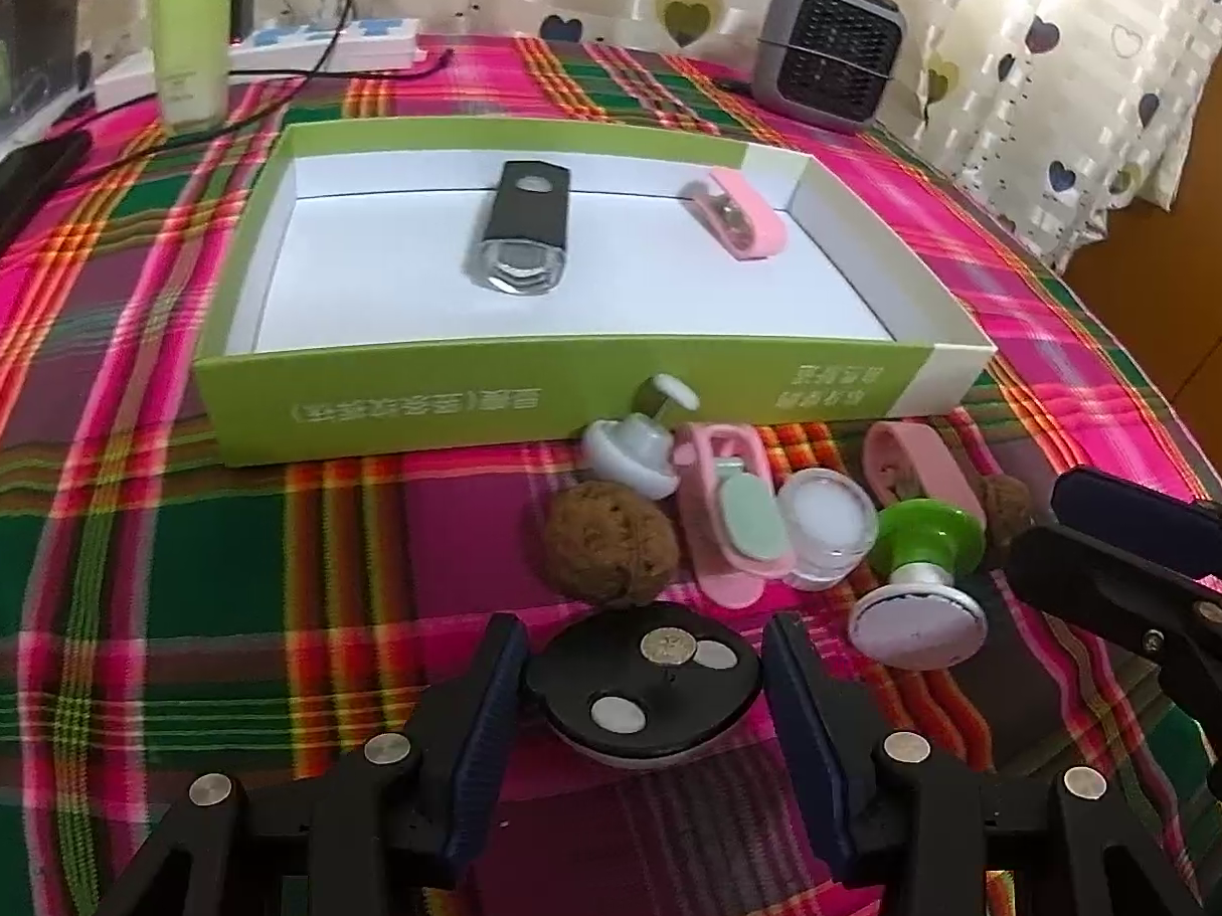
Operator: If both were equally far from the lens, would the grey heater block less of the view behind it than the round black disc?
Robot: No
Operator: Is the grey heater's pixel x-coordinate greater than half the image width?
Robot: Yes
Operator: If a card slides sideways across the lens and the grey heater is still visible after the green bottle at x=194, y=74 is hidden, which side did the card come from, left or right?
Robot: Left
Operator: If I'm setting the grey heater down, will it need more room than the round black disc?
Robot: Yes
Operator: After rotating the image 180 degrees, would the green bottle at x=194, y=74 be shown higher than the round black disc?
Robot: No
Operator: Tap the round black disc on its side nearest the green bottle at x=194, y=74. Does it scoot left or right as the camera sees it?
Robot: Right
